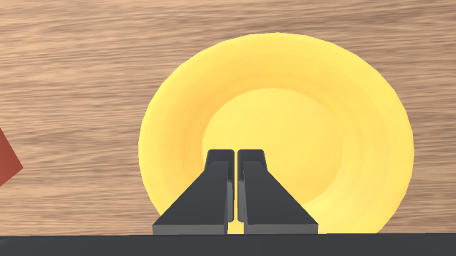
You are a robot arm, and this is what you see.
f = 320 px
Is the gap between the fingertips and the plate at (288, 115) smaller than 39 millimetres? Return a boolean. False
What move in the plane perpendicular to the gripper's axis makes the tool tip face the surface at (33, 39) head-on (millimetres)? Left by 110 millimetres, then up by 41 millimetres.
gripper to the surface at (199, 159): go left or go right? Left.
